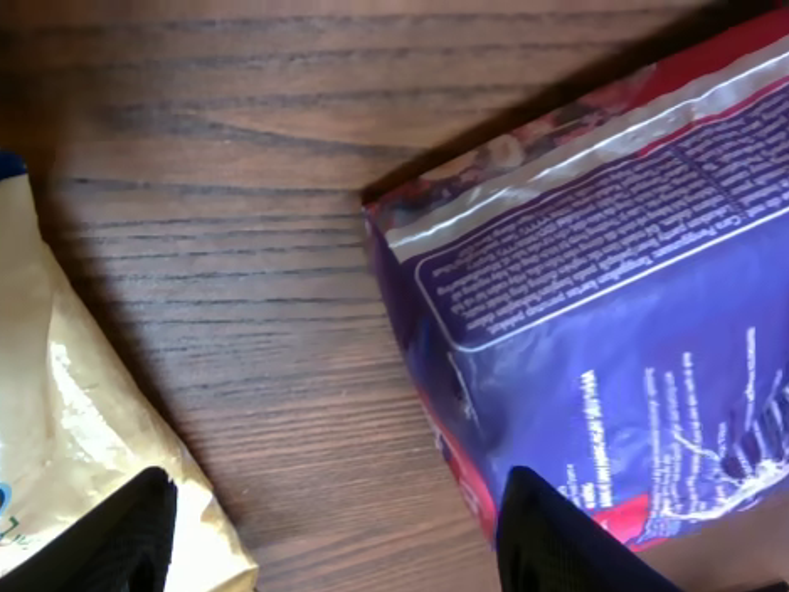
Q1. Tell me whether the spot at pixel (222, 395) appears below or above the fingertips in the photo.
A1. above

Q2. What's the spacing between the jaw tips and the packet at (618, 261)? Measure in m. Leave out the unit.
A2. 0.066

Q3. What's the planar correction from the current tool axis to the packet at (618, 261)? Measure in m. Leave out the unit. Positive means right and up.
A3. 0.052, 0.037

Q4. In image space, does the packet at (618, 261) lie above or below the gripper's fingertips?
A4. above

